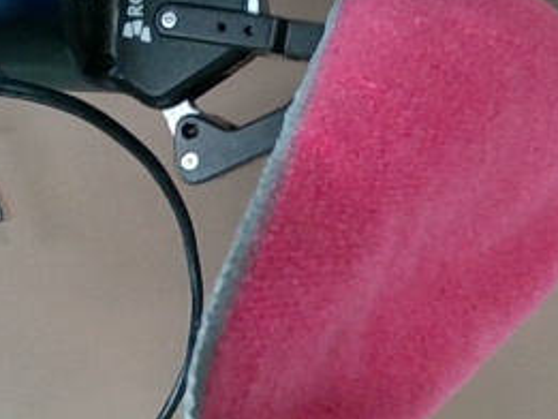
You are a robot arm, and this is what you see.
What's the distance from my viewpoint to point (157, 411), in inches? 34.7 in
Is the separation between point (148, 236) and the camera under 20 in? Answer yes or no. no
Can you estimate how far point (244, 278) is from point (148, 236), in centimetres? 62.1 cm
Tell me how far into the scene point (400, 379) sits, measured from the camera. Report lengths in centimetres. 19.7 cm
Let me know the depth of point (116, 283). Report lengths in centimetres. 83.0 cm
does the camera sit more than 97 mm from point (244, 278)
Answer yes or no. yes
